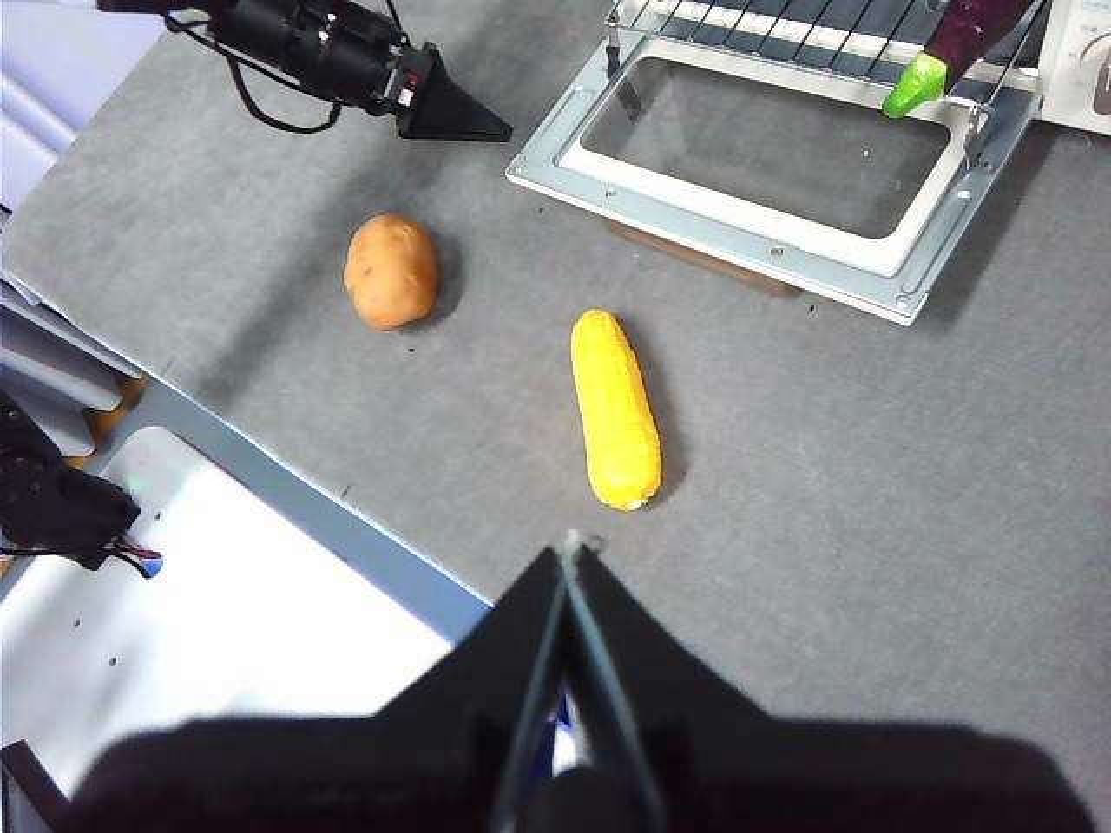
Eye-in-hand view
Which way, left or right, should the green cap at pixel x=920, y=85 be dragged across the image to reach the corn cob at pixel x=618, y=426?
Answer: left
Would the corn cob at pixel x=618, y=426 be too wide to fit between fingers spread 50 millimeters apart? True or false?
Answer: false
In the image, does the green cap at pixel x=920, y=85 appear up or down from the corn cob at pixel x=618, y=426?
Answer: up
